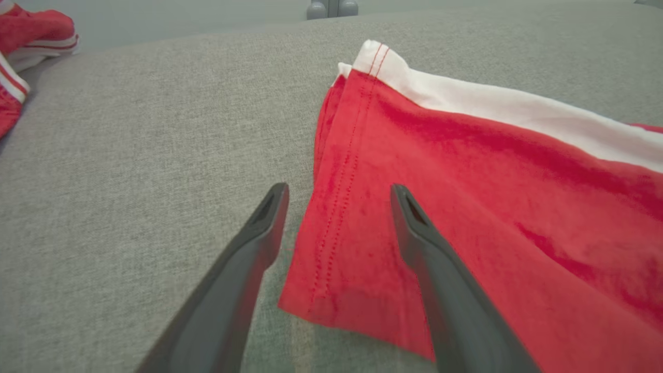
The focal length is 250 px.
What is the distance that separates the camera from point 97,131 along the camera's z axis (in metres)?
0.152

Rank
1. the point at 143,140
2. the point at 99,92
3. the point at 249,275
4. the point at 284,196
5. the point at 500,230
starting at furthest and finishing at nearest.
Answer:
the point at 99,92 → the point at 143,140 → the point at 500,230 → the point at 284,196 → the point at 249,275

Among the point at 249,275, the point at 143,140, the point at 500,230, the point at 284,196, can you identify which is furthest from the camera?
the point at 143,140

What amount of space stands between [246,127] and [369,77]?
8.3 cm

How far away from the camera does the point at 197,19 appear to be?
0.450 metres

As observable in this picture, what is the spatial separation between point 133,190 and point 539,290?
202mm

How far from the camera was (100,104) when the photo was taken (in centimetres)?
16.4

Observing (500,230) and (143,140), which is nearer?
(500,230)

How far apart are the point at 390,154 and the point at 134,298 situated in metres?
0.141

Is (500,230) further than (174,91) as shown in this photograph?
No

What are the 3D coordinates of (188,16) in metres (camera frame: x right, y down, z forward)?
(-0.253, -0.289, 0.441)

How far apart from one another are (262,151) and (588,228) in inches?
7.03

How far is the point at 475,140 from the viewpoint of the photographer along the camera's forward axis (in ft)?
0.482

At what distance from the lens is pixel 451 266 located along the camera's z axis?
0.232 ft

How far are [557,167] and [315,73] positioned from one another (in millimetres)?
163

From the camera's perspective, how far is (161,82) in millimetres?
178

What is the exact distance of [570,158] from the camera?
133mm

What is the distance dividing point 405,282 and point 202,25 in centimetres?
55.2

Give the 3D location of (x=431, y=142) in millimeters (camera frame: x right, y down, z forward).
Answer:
(61, -21, 150)

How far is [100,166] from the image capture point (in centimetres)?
13.9

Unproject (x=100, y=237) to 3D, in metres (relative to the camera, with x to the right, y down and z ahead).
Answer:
(-0.112, 0.029, 0.119)

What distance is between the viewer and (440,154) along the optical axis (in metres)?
0.147
